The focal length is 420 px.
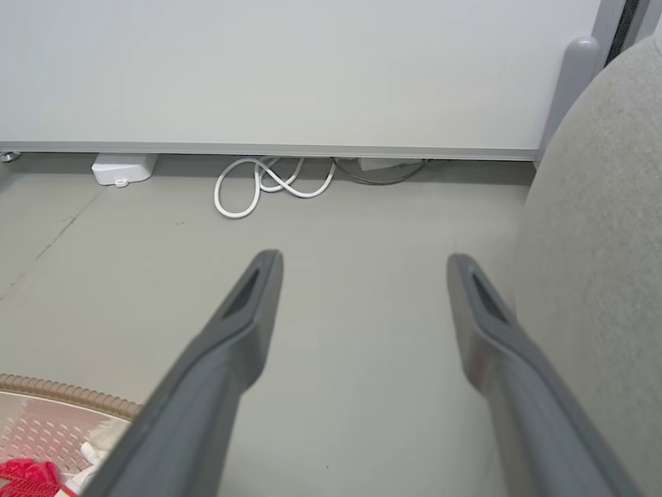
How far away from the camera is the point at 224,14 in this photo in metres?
0.534

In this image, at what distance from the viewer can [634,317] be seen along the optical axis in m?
0.167

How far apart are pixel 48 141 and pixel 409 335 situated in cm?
68.4

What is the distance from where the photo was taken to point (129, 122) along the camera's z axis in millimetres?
679

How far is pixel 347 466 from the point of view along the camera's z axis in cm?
39.6

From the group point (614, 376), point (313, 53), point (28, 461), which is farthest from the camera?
point (313, 53)

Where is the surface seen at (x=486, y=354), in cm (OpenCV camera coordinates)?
(2.9, 2.0, 7.6)

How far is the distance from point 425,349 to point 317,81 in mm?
385

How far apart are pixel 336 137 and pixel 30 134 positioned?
20.67 inches

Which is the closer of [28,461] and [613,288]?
[613,288]

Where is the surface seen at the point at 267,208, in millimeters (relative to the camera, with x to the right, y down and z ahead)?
(-102, -64, 681)

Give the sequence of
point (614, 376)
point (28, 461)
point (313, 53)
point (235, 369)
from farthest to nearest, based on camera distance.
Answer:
point (313, 53) > point (28, 461) > point (614, 376) > point (235, 369)

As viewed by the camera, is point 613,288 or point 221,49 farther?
point 221,49

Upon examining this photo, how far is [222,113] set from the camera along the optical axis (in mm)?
640

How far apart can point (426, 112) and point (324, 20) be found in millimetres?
182

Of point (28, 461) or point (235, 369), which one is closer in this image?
point (235, 369)

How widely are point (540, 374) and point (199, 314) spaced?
51.8cm

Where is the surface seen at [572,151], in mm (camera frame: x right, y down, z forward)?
(162, -66, 266)

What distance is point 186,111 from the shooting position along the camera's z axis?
647 millimetres

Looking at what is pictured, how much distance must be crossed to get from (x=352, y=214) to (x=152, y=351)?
331 millimetres

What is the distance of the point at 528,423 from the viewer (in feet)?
0.204

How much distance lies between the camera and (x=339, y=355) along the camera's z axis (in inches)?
18.95

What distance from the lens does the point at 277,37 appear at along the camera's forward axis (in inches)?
21.38
